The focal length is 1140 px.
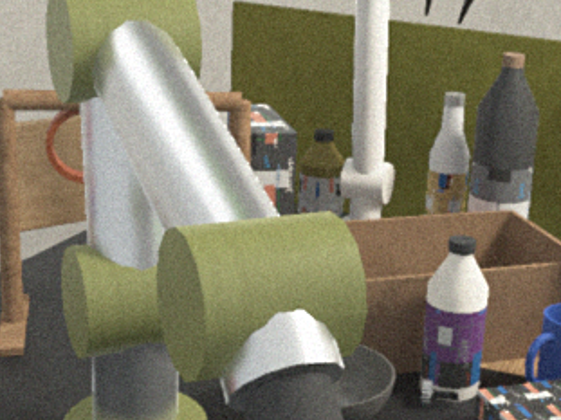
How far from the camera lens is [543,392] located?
119.6 cm

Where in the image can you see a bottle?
[321, 175]

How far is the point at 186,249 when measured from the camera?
0.747 metres

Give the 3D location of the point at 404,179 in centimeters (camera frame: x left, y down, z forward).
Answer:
(-22.2, -5.4, 202.3)

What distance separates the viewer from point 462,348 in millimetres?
1238

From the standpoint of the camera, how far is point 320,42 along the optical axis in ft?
6.636

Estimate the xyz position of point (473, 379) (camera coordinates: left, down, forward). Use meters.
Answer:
(-0.215, 0.189, 1.260)

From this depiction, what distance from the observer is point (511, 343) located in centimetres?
135.3

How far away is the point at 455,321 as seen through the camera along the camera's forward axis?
122.8 centimetres

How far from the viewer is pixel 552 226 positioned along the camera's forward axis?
1927 millimetres

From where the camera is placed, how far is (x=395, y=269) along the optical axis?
1498 millimetres
